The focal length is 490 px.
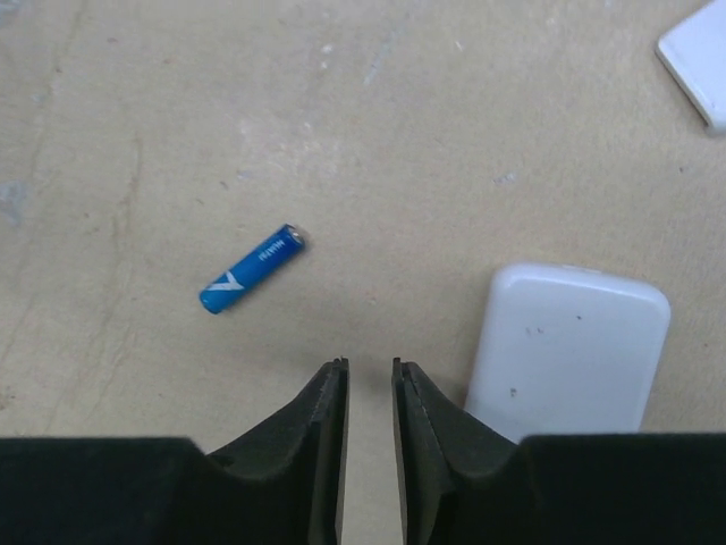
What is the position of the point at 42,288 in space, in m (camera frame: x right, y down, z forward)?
(-0.128, 0.007, 0.199)

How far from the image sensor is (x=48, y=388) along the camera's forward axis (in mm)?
206

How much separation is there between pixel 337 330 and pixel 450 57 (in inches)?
3.94

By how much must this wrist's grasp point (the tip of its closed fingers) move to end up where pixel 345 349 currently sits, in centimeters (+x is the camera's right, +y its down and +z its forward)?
(-0.9, 0.0, 3.2)

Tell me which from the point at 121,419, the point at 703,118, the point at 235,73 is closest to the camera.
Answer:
the point at 703,118

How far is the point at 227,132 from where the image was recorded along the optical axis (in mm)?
175

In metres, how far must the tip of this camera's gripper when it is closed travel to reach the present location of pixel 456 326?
0.039

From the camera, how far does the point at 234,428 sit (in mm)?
194

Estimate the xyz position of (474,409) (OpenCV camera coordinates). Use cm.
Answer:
(3.7, 4.5, 16.0)

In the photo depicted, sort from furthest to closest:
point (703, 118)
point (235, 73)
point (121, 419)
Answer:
point (121, 419)
point (235, 73)
point (703, 118)

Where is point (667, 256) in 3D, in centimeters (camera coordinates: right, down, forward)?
(9.9, -0.5, 15.5)

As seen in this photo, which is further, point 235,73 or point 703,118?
point 235,73

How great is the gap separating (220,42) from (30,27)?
2.90 inches

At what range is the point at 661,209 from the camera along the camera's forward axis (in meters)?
0.153

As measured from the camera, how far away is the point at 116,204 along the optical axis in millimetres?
187

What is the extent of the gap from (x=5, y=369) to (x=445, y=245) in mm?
190

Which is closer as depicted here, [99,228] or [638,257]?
[638,257]

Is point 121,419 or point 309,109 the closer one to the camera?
point 309,109

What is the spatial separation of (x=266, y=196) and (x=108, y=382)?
0.334ft

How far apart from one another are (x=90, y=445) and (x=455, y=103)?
0.150 m

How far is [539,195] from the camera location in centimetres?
15.9

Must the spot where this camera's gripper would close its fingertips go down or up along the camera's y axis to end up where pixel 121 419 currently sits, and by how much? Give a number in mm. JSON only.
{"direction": "down", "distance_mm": 32}

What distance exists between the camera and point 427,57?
0.159 metres

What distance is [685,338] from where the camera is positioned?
158mm

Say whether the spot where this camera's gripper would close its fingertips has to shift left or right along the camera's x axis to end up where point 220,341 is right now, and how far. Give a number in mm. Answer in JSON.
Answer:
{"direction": "left", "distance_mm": 57}

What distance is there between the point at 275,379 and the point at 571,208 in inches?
4.79

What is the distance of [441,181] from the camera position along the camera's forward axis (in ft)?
0.539
